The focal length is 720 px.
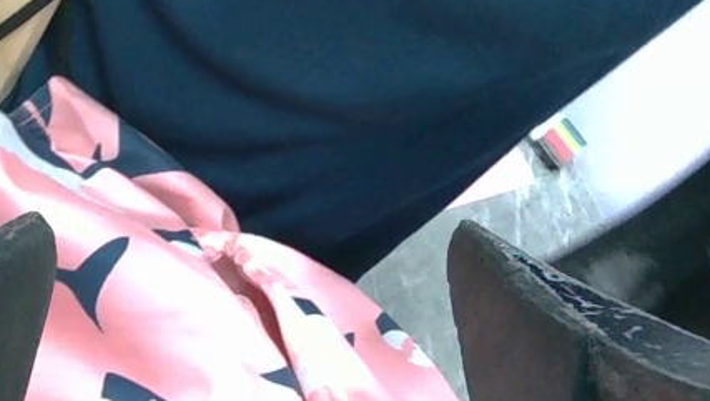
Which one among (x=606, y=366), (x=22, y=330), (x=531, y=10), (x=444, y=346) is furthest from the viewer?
(x=444, y=346)

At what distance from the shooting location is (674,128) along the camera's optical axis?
865 millimetres

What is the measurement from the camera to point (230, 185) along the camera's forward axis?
1.337ft

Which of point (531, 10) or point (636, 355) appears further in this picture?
point (531, 10)

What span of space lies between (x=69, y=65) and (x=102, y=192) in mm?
72

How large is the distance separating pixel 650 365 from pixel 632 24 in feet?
0.815

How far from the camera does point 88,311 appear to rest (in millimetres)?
308

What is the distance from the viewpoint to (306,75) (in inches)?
13.79

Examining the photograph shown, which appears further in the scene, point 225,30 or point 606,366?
point 225,30

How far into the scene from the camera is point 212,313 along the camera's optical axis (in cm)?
32.0

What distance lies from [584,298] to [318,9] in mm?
259

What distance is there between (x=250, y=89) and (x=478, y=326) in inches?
10.04

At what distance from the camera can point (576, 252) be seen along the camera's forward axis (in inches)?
11.14

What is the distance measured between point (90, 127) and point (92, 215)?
0.079 metres

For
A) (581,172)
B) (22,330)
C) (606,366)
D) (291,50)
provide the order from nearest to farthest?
(606,366) → (22,330) → (291,50) → (581,172)

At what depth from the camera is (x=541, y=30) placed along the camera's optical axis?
1.038 feet

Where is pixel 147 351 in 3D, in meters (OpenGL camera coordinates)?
(-0.093, -0.067, -0.316)

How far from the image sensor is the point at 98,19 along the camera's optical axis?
34.5cm

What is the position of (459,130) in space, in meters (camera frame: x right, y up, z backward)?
(0.051, 0.035, -0.361)

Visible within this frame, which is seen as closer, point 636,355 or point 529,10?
point 636,355

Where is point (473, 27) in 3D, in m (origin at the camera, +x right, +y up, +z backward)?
(0.052, 0.078, -0.325)

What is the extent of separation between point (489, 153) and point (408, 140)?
4.2cm

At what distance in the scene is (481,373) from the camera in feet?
0.422
